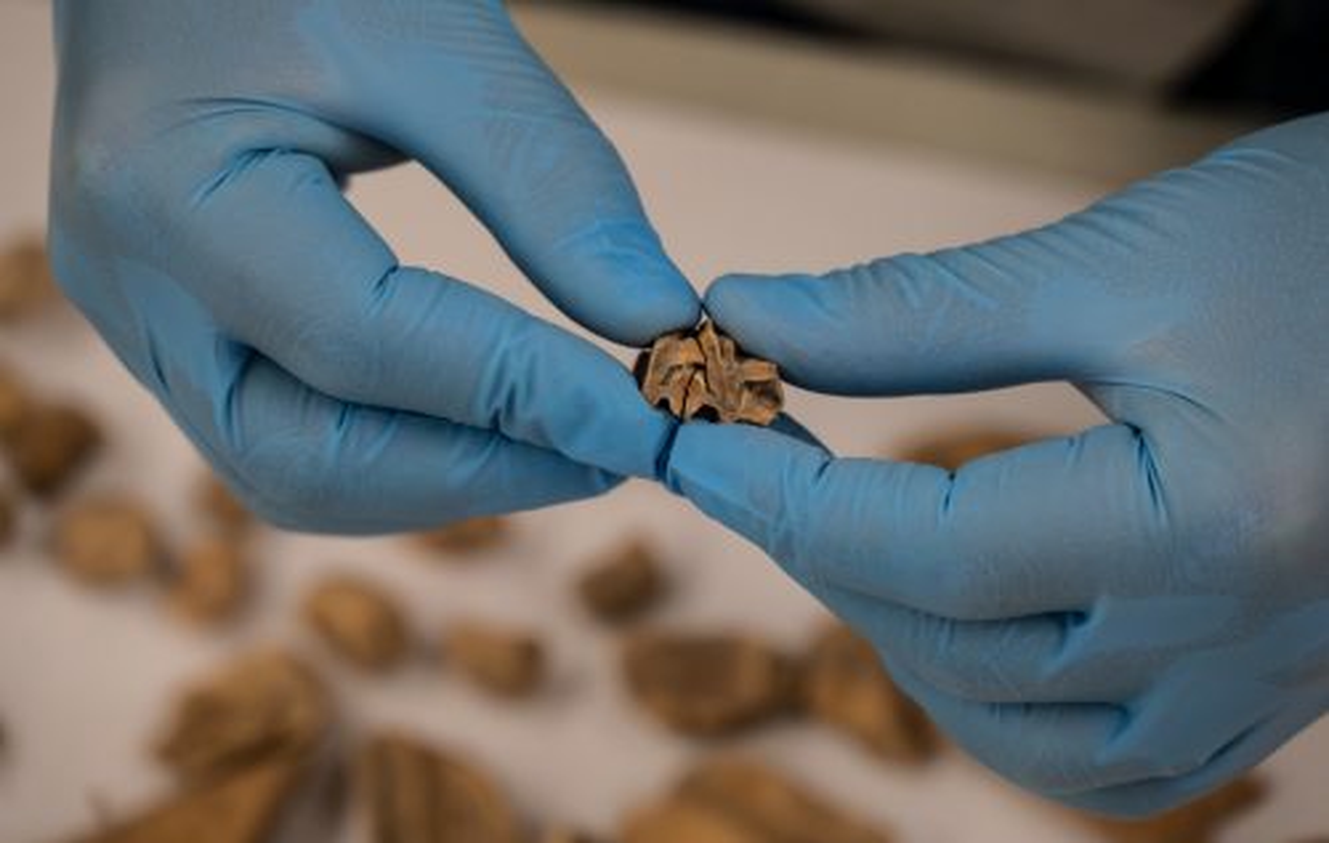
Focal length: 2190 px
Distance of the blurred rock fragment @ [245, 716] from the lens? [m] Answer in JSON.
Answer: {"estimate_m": 0.426}
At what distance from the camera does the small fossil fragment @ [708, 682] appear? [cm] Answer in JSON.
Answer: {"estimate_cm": 42.6}
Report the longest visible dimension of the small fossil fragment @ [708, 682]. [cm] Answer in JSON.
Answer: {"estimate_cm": 3.3}
